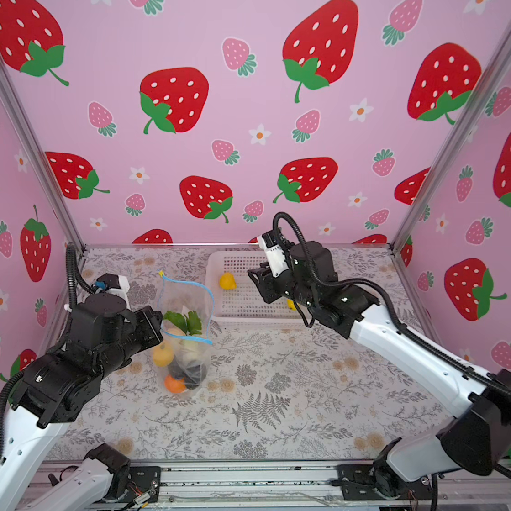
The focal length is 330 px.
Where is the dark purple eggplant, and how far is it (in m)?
(192, 374), 0.805 m
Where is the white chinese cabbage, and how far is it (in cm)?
(186, 352), 87.6 cm
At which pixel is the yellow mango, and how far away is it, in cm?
(162, 357), 85.1 cm
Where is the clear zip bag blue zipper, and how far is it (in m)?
(190, 310), 0.850 m
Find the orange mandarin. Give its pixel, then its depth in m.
(175, 386), 0.852 m
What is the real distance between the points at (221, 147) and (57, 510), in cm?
92.1
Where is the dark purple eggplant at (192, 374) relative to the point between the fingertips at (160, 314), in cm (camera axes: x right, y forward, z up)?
5.3, 13.7, -15.8
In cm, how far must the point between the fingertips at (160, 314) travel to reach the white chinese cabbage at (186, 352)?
24.3
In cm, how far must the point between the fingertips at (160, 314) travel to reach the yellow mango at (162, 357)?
22.6
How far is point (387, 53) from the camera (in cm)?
80.2
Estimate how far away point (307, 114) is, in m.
0.919
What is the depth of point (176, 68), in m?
0.824
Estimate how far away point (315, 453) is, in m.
0.801
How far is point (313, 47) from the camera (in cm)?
79.8
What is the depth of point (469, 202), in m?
0.929
